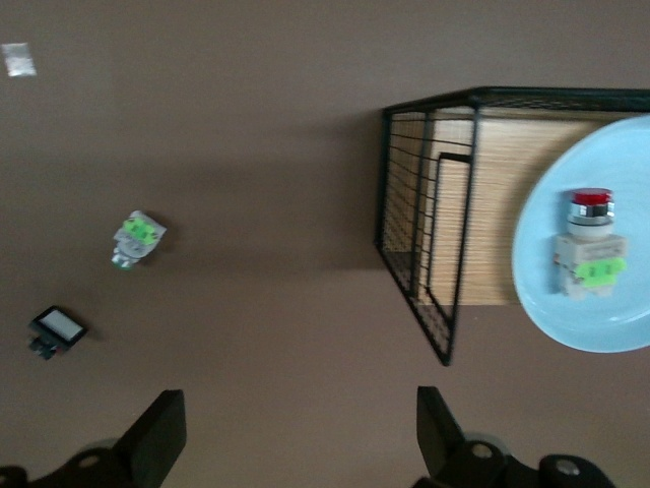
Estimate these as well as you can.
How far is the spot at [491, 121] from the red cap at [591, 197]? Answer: approximately 3.8 inches
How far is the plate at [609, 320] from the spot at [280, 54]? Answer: approximately 15.6 inches
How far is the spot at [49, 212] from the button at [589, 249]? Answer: approximately 21.0 inches
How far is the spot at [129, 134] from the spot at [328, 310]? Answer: approximately 11.9 inches
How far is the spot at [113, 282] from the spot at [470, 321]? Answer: approximately 17.6 inches
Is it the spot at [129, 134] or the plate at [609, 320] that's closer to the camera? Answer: the plate at [609, 320]
